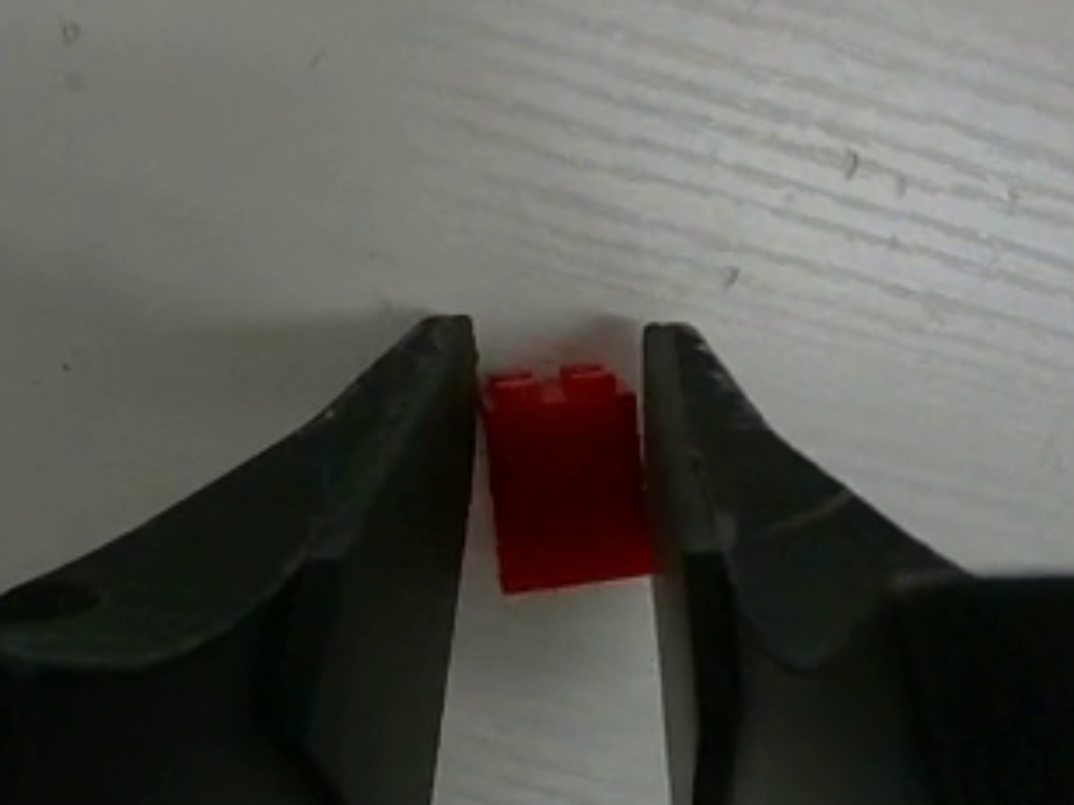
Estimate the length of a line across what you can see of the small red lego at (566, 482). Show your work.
True span: about 2.1 cm
Endpoints: (556, 381), (577, 583)
Apparent span = sqrt((577 - 556)^2 + (583 - 381)^2) = 203 px
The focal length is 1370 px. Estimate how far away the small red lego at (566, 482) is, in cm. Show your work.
Depth = focal length * true span / apparent span = 1370 * 2.1 / 203 = 14.2 cm
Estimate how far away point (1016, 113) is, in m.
0.167
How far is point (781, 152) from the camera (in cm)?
16.1
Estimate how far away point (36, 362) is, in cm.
14.7
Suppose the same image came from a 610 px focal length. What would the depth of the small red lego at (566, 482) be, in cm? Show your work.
Depth = focal length * true span / apparent span = 610 * 2.1 / 203 = 6.3 cm
